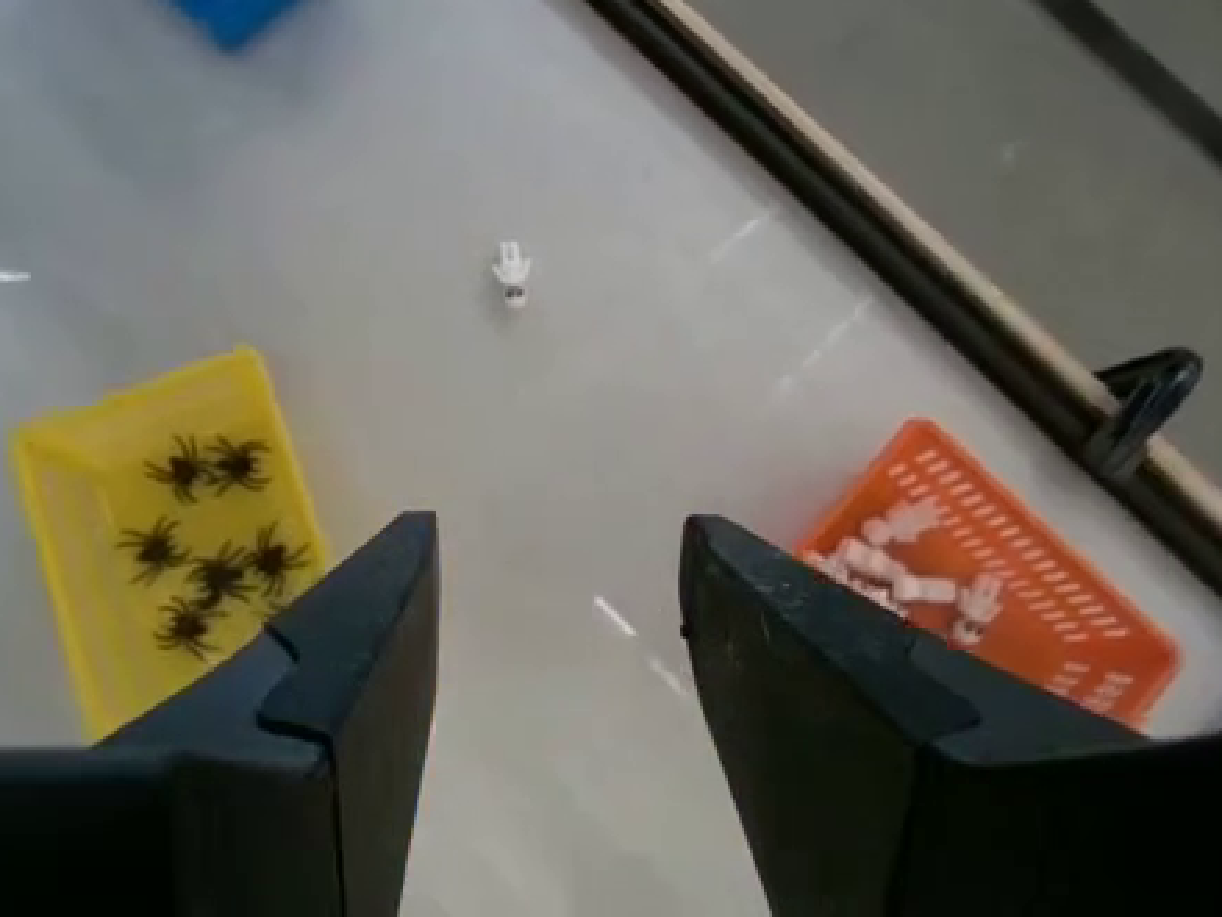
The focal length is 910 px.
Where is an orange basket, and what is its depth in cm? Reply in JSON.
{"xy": [1073, 640], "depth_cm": 42.5}
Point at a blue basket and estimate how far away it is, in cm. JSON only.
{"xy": [240, 4], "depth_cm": 45.6}
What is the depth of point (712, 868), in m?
0.410
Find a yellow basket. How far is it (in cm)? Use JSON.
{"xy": [93, 496], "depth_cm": 42.5}
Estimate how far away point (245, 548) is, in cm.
42.9
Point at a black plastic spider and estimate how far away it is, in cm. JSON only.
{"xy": [154, 546], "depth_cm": 42.8}
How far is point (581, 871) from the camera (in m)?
0.407
